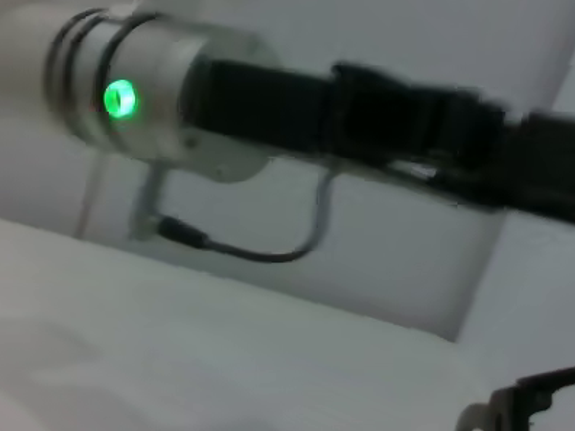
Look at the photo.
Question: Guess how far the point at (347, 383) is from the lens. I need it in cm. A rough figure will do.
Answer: 69

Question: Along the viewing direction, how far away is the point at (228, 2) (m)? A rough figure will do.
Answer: 0.74

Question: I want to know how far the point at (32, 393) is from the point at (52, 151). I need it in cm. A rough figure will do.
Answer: 30

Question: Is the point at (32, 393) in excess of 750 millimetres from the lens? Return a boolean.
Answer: False

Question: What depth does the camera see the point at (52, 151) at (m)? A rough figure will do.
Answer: 0.77

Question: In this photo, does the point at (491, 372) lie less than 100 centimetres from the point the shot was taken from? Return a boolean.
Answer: True

